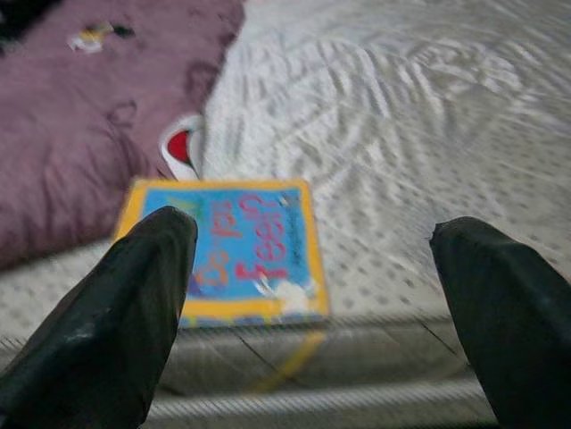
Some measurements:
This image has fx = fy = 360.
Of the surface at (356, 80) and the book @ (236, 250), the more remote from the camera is the surface at (356, 80).
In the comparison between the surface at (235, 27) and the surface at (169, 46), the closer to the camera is the surface at (169, 46).
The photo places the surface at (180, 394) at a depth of 31 centimetres.
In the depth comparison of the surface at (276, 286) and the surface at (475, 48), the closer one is the surface at (276, 286).
